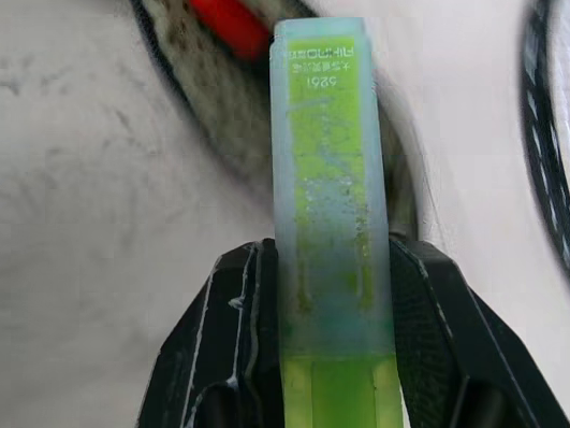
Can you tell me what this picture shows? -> A black gripper holds a green highlighter above a pale surface, with a speckled item with a dark edge, something bright red and a black-and-white cord-like strip blurred behind it.
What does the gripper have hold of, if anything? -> The gripper is holding a green highlighter with a translucent, pale end.
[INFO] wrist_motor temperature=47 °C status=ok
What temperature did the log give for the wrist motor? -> The log gave a wrist motor temperature of 47 °C.
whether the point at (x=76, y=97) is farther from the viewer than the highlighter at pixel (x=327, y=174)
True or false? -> true
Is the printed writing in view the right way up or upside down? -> Upside down
